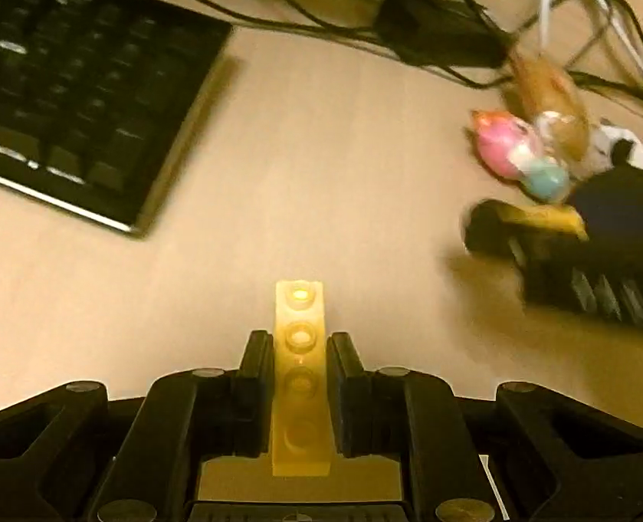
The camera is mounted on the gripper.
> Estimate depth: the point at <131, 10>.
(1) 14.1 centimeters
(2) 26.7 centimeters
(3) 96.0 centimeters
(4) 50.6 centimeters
(2)
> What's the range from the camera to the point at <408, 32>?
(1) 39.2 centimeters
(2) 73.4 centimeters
(1)
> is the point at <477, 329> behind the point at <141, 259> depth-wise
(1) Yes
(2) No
(1)
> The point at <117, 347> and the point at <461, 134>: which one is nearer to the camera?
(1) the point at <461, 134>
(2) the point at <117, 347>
(2)
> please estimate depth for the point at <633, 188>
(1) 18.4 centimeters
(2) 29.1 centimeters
(2)
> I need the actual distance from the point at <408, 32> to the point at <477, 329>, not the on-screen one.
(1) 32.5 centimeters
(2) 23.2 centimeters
(2)
